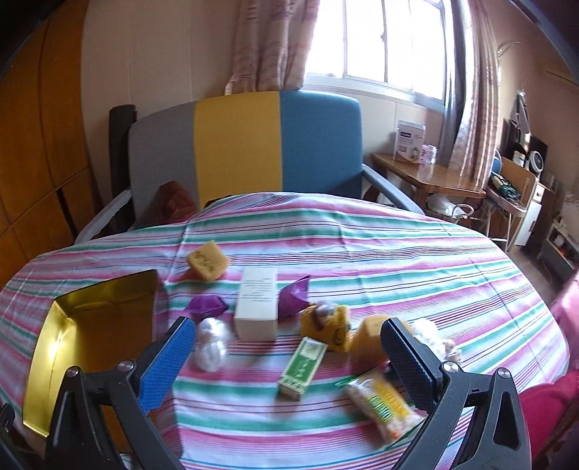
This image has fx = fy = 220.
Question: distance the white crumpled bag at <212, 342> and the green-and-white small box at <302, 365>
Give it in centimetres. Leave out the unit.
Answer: 10.8

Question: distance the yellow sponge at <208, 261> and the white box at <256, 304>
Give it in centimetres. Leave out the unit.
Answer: 14.5

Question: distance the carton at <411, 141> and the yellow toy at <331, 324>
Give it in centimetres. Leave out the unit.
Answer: 114.4

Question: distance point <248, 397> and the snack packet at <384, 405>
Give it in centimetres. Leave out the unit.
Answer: 15.4

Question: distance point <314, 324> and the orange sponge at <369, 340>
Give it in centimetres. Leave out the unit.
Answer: 7.2

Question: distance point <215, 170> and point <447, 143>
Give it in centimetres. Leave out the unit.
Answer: 152.2

